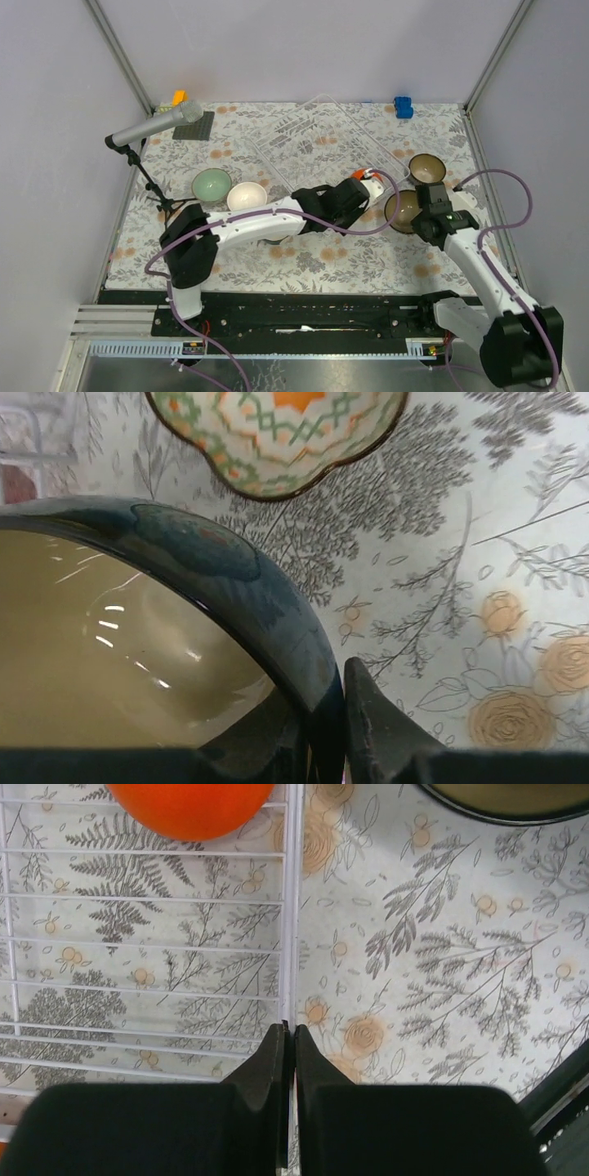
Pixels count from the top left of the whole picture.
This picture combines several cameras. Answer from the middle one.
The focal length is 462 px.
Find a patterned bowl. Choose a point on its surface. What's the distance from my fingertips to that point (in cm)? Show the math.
Where the fingertips would meet: pixel (326, 668), depth ≈ 14.9 cm
Patterned bowl: pixel (273, 414), depth ≈ 19.6 cm
Forward = object depth - fingertip depth = 19.6 - 14.9 = 4.7 cm
Right of the fingertips ≈ -2.3 cm
Down from the fingertips ≈ -10.2 cm
Straight-line distance = √(forward² + right² + down²) = √(4.7² + (-2.3)² + (-10.2)²) = 11.5 cm
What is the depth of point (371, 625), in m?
0.220
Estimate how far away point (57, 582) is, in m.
0.141
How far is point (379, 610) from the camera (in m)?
0.217
